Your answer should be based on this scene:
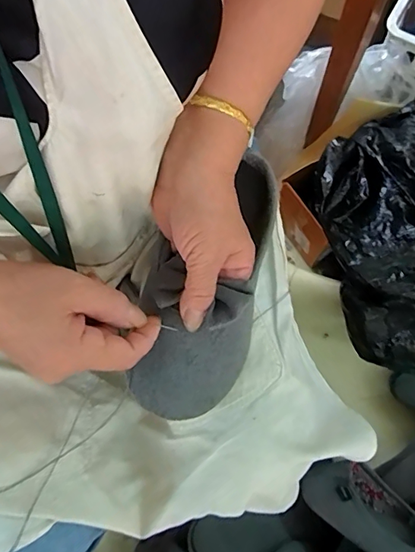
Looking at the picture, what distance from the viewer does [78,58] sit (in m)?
0.201

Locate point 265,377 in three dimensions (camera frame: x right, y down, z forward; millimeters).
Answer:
(49, 85, 377)

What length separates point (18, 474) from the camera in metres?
0.353

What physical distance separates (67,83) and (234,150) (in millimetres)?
138

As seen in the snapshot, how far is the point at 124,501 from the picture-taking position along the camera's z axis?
1.329 ft

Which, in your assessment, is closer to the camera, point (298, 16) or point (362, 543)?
point (298, 16)

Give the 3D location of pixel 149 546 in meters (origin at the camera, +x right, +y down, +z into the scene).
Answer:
(-0.086, 0.413, 0.705)

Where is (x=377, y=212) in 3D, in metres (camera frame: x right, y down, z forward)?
(0.275, -0.103, 0.705)

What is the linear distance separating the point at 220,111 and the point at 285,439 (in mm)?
262

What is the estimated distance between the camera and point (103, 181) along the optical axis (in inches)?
11.35

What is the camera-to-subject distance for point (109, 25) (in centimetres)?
19.1

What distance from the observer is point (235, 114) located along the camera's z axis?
1.040 feet

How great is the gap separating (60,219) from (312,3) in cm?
24.0

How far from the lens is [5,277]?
287mm

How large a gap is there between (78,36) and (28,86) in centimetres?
4.2

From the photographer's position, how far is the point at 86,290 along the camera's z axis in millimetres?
300

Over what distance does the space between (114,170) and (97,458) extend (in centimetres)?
25.4

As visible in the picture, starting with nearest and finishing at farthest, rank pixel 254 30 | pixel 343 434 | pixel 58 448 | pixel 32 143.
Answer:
pixel 32 143
pixel 254 30
pixel 58 448
pixel 343 434

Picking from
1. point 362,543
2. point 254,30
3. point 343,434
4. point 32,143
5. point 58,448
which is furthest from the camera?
point 362,543

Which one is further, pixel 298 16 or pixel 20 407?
pixel 20 407

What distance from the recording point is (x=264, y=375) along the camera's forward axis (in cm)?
37.7

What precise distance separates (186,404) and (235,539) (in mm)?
386

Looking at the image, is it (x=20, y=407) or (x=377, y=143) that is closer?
(x=20, y=407)
